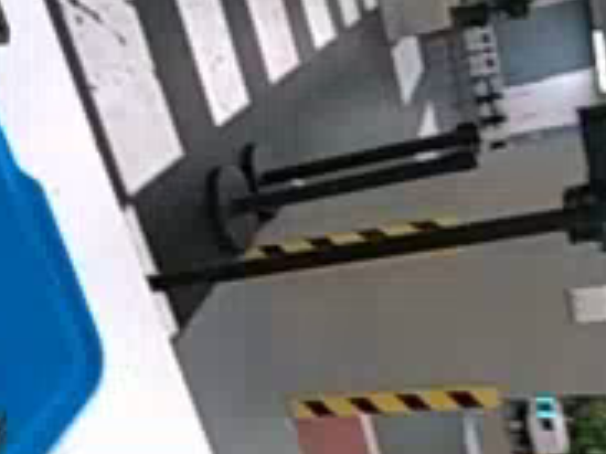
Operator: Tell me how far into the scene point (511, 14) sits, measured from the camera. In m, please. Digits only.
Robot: 11.38
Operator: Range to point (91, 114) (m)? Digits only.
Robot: 1.88
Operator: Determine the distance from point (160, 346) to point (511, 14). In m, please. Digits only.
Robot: 11.80
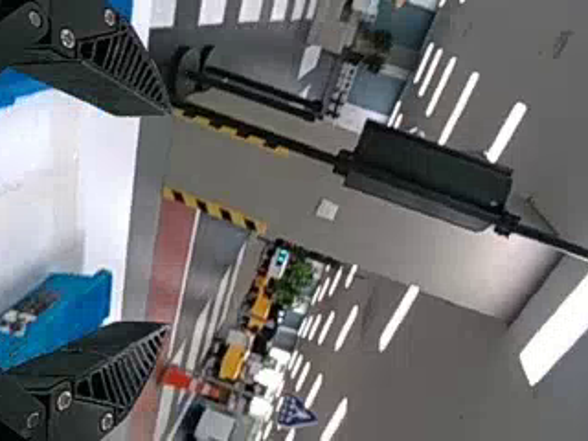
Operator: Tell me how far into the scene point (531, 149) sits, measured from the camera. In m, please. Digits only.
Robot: 3.42
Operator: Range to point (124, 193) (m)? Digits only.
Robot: 0.75
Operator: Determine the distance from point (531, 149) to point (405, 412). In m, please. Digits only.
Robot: 2.82
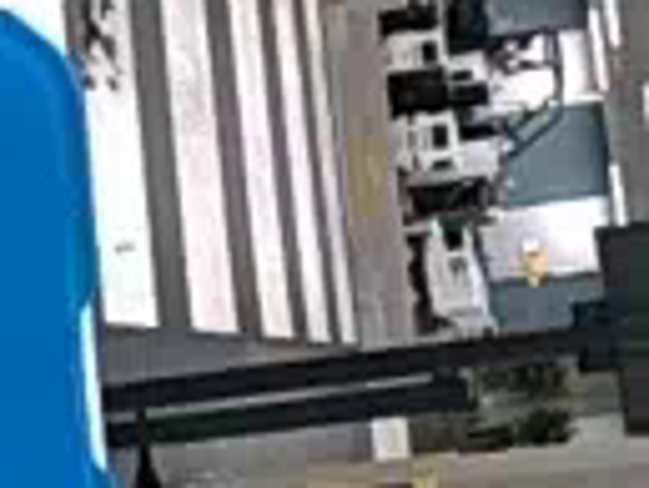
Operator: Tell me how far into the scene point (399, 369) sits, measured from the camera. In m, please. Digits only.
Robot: 1.71
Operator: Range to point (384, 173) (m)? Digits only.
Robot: 8.07
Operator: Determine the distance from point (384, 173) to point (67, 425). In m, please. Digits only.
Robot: 7.60
